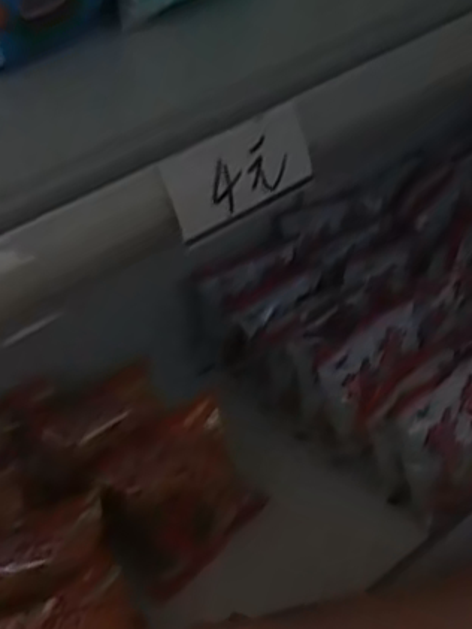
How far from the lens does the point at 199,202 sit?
0.38 meters

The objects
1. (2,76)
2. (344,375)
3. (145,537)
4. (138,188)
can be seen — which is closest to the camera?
(138,188)

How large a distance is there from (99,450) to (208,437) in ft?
0.32

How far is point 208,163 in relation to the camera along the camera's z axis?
37.5 cm

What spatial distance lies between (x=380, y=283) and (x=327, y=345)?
0.14m

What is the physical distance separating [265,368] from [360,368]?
0.399 feet

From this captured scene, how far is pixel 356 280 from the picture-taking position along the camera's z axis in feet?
3.11

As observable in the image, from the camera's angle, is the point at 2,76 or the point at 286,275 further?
the point at 286,275

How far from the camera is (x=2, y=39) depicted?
1.319 feet

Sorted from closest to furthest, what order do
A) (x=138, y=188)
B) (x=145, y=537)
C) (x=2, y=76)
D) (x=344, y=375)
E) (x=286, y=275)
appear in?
(x=138, y=188) → (x=2, y=76) → (x=145, y=537) → (x=344, y=375) → (x=286, y=275)

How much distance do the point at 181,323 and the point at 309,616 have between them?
2.107ft

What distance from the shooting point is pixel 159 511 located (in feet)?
2.46

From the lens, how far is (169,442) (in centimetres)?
76.1

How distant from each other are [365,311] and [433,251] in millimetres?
133

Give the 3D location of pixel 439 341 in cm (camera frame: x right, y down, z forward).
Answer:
(20.4, 2.9, 88.3)

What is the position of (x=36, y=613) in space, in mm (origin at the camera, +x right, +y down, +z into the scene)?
(-148, 223, 629)

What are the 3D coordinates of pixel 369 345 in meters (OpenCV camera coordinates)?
(0.131, 0.033, 0.860)

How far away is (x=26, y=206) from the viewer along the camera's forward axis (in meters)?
0.34

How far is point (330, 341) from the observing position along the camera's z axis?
86.7 centimetres

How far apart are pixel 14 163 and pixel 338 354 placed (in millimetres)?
467

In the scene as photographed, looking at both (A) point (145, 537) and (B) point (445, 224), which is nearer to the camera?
(A) point (145, 537)

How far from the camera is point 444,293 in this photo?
3.095 feet

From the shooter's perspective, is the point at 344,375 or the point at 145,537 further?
the point at 344,375
